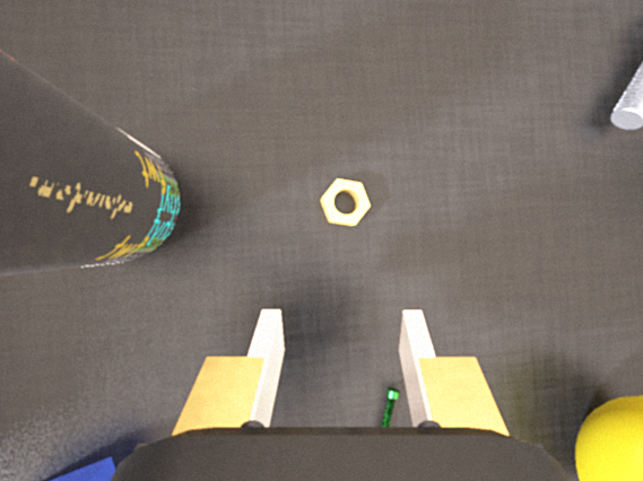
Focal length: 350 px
Q: What's the distance from my viewpoint to the bolt at [390, 405]? A rough figure will do.
A: Approximately 17 centimetres
Q: Report the depth difference of the nut at [356, 195] with respect to the can at [36, 172]. A rough figure will do.
A: Approximately 9 centimetres
Q: Where along the depth axis is the surface at [389, 361], counting from the camera? A rough figure will do.
A: Approximately 17 centimetres
Q: Distance of the surface at [270, 106] from the lens? A rough figure will do.
A: Approximately 17 centimetres
Q: How far is the surface at [519, 322] from me, looking through this camera? A rough figure will do.
A: Approximately 18 centimetres
